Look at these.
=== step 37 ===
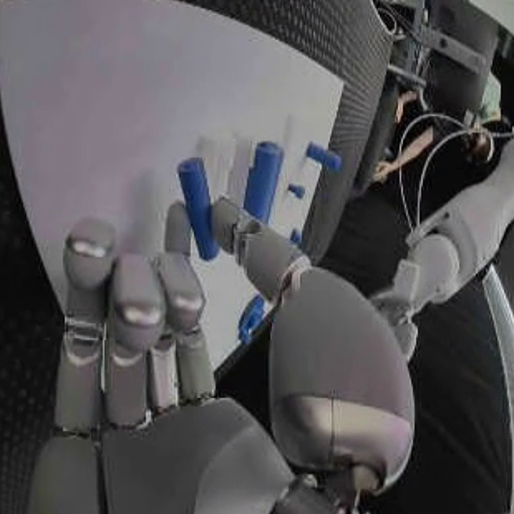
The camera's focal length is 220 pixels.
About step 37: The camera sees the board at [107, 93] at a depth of 7.6 centimeters.
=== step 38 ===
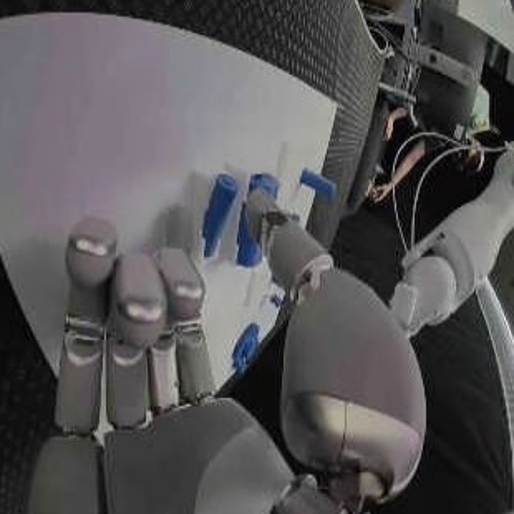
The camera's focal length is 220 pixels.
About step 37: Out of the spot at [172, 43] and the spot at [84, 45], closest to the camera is the spot at [84, 45].
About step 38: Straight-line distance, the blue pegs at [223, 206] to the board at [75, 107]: 9.1 centimeters.
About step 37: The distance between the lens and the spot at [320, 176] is 38.6 centimeters.
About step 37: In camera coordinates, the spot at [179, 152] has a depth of 12.7 centimeters.
